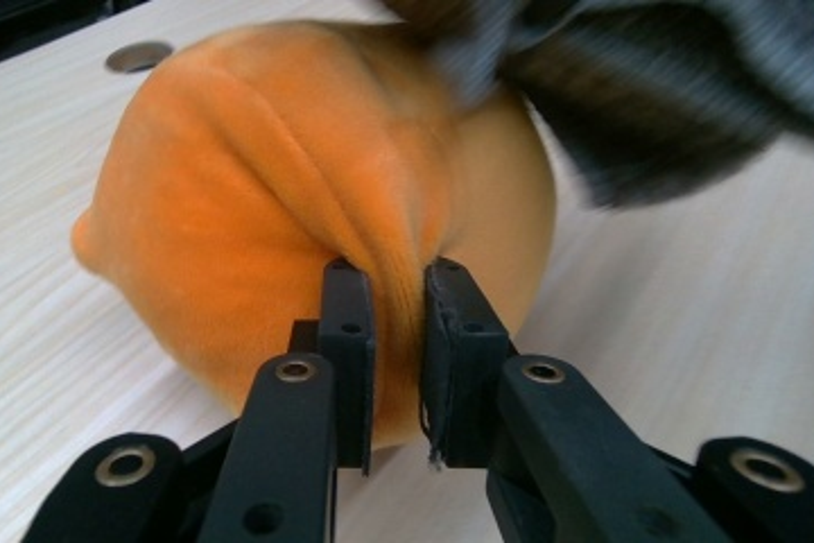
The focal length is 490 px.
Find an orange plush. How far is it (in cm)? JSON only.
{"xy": [301, 154], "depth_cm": 11.3}
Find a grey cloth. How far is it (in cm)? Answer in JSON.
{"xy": [668, 84], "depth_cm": 9.6}
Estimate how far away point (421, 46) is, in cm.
12.6
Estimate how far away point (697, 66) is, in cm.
9.1
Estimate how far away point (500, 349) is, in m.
0.08
